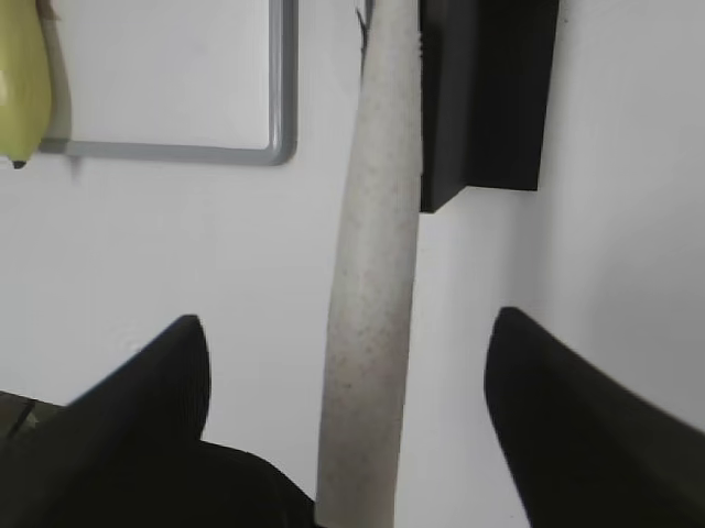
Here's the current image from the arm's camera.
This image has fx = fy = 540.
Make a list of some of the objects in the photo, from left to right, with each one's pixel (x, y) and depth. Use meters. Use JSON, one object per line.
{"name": "yellow banana", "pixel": [25, 96], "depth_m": 0.267}
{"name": "white tray with gray edge", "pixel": [185, 80], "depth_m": 0.266}
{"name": "long beige speckled stick", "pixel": [367, 351], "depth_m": 0.113}

